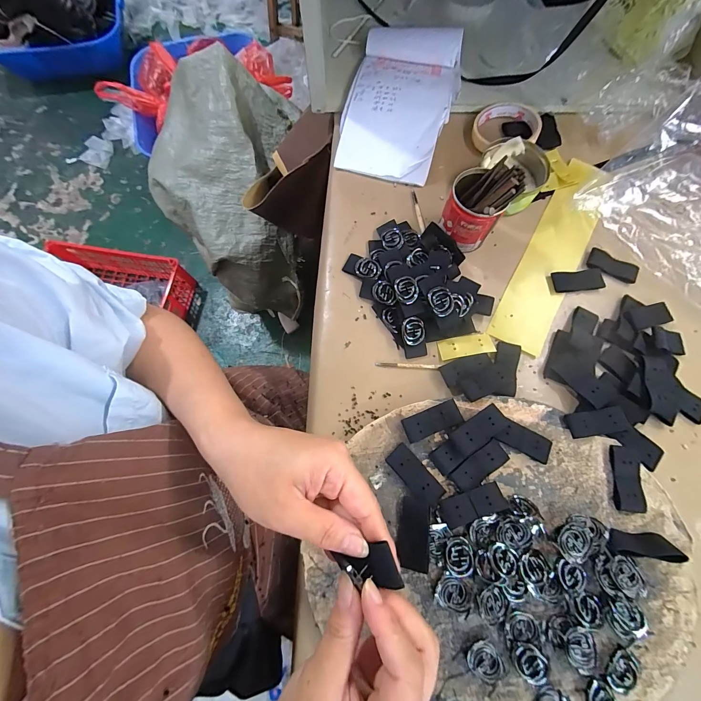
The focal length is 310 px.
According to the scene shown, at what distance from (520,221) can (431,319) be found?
7.83 inches

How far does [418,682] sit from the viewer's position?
15.5 centimetres

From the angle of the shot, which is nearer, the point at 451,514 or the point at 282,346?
the point at 451,514

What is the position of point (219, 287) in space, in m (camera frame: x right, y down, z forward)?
(-0.498, -0.239, 1.180)

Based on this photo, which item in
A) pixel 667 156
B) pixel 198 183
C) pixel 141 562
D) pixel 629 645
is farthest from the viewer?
pixel 198 183

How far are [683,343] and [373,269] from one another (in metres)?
0.377

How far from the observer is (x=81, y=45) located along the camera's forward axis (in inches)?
56.37

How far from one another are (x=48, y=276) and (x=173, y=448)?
144 mm

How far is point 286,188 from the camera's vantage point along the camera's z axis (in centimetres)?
59.3

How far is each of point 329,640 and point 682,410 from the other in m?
0.427

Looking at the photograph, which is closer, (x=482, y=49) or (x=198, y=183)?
(x=482, y=49)

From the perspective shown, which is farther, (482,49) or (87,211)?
(87,211)

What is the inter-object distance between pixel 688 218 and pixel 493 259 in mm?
250

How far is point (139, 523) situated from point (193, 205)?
0.792 m

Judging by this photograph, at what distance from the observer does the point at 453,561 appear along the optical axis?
28.9 cm

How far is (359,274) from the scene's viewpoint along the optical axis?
386 millimetres

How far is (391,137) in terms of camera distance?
0.433m

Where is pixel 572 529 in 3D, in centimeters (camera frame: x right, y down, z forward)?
(20.7, 16.7, 29.0)

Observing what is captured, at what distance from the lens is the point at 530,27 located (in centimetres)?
44.5

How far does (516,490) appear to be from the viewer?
0.312 metres

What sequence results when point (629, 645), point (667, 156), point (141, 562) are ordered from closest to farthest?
1. point (141, 562)
2. point (629, 645)
3. point (667, 156)

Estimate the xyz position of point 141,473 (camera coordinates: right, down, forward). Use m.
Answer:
(-0.143, 0.085, 0.214)

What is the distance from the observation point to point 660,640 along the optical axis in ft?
0.924
